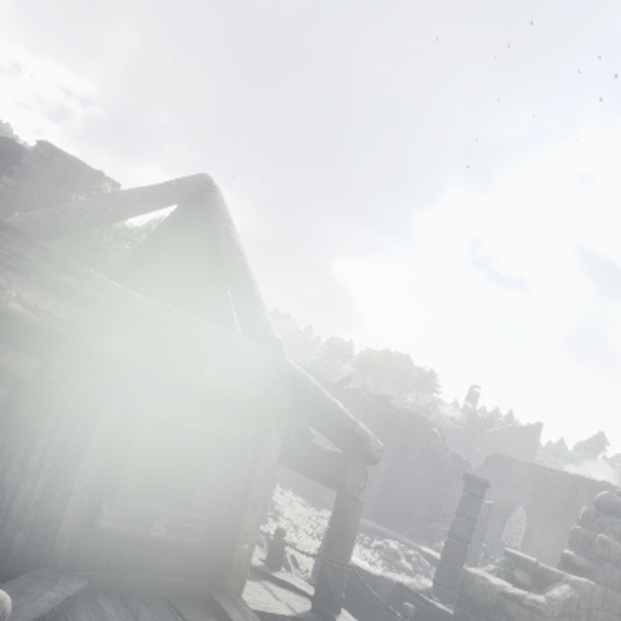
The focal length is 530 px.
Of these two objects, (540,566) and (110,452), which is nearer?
(110,452)

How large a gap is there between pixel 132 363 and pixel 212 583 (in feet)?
9.34

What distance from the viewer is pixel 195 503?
20.1ft

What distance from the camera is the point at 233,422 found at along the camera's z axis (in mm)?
6385

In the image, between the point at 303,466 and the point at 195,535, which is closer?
the point at 195,535

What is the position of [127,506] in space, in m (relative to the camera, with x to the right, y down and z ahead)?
(-1.91, 2.07, 5.57)

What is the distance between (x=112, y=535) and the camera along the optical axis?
18.4 ft

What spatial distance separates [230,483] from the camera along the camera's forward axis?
6.46 m

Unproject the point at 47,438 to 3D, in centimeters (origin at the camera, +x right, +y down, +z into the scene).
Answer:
(-258, 127, 526)

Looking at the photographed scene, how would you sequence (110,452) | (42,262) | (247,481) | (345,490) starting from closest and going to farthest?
(42,262), (110,452), (247,481), (345,490)

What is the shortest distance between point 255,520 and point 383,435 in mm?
29366

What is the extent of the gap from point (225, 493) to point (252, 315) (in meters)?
2.27

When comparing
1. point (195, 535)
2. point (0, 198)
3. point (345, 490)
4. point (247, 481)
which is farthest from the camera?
point (0, 198)

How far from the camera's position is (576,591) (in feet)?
25.1

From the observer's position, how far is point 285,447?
9086 millimetres

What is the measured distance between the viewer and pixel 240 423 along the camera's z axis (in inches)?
254

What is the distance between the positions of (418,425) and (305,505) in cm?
1302

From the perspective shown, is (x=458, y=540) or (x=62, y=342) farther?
(x=458, y=540)

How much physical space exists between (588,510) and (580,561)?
136 cm

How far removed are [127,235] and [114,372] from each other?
56.1 ft

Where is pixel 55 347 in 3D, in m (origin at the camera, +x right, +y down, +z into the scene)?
(-2.51, 0.38, 5.32)

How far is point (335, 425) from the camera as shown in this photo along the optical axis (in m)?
7.55

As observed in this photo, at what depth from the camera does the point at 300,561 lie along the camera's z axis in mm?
14471
